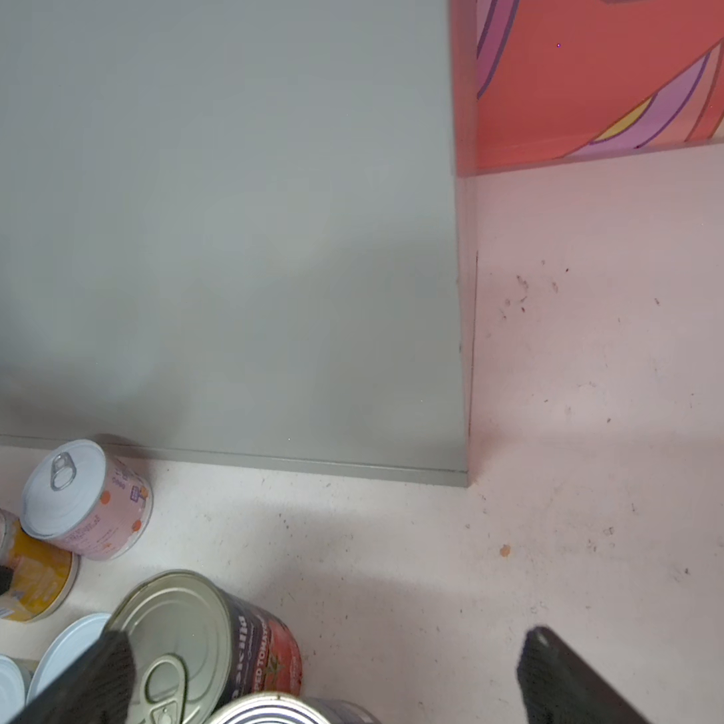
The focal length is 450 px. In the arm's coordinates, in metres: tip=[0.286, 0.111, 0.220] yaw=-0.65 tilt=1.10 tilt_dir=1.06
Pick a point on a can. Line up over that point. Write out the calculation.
Can: pixel (87, 500)
Spot straight below the gripper: (420, 704)
Gap right in the image ≈ -0.222 m
Gap up in the image ≈ 0.122 m
Image right, in the arm's axes = (cos(yaw), sin(yaw)) = (cos(-0.65), sin(-0.65)) = (0.796, -0.605)
Image up, in the arm's axes = (-sin(yaw), cos(yaw)) = (0.605, 0.796)
Move = gap right × image right + gap up × image up = -0.222 × (0.796, -0.605) + 0.122 × (0.605, 0.796) = (-0.103, 0.231) m
Goal = tip + move = (0.286, 0.111) + (-0.103, 0.231) = (0.183, 0.342) m
Distance to move = √((-0.103)² + 0.231²) = 0.253 m
Already lined up (within 0.02 m)? 0.253 ≥ 0.02, so no
